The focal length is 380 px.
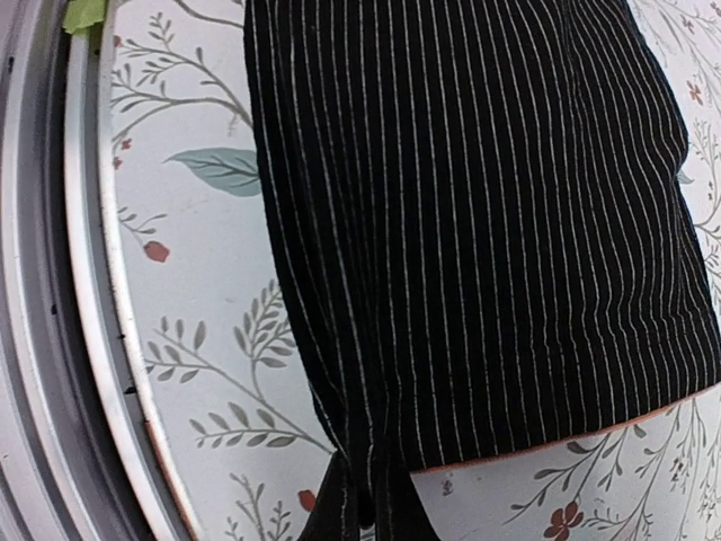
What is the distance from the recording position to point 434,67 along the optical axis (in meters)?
0.110

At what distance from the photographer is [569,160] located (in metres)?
0.111

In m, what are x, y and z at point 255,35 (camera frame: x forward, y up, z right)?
(0.111, 0.079, -0.037)

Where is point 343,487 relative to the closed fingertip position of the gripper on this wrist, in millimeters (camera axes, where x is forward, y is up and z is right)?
(-20, 5, -6)

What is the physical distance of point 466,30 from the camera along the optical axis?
0.370 ft

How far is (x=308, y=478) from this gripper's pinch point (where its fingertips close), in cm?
2.2

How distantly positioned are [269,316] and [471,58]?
10.4cm

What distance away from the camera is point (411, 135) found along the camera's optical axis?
10.7 centimetres

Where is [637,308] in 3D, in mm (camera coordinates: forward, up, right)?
(109, -14, 95)

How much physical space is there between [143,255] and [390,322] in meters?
0.075

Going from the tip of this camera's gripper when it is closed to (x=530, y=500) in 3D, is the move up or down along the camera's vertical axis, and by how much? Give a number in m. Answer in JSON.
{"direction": "down", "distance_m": 0.028}

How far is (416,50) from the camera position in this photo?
11.0cm

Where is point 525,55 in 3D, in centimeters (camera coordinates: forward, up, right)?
(11.4, 7.5, 5.8)

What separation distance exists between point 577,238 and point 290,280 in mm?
89

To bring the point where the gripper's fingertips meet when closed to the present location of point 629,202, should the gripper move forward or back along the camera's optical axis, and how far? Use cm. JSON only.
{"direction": "forward", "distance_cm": 1.9}

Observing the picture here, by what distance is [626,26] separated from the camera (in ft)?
0.415

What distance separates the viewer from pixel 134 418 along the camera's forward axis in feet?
0.390

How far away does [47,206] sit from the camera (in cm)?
11.5

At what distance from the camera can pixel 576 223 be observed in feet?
0.358

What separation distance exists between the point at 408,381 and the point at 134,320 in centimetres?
8.2

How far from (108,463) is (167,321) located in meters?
0.071

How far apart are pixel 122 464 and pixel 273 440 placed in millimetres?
71
